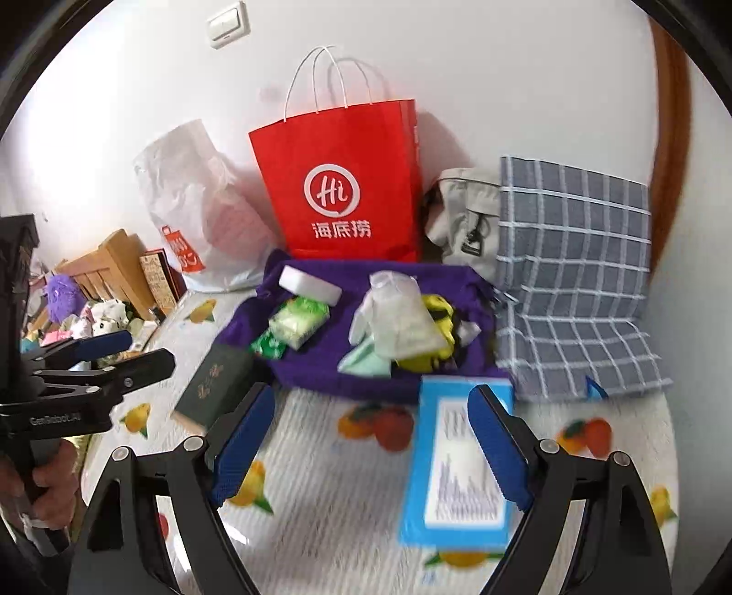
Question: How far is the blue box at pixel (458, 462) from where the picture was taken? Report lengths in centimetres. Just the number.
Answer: 19.8

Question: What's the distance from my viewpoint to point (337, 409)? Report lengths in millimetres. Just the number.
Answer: 312

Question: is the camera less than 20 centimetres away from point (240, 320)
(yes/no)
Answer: No

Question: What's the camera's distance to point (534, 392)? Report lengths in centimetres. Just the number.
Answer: 25.9

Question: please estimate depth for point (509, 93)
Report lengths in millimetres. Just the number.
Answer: 307

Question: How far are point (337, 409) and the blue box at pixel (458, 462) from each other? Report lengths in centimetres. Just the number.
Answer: 15.9

